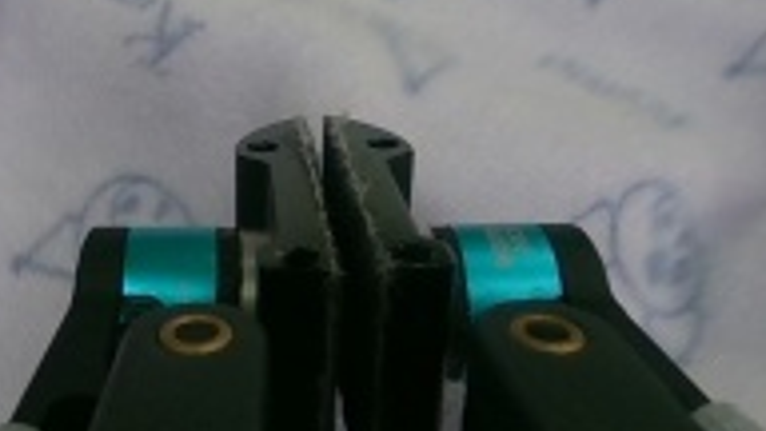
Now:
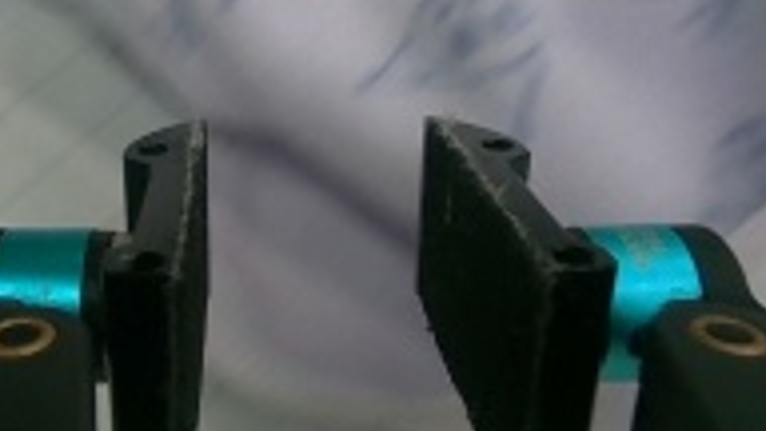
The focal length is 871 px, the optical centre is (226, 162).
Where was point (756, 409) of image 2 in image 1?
on the gripper
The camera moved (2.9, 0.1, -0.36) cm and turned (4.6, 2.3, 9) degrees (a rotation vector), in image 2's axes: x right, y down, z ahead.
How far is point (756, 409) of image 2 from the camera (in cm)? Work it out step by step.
In image 1: it moves with the camera, so can't triangulate
Depth by eye ≈ 5.7 cm
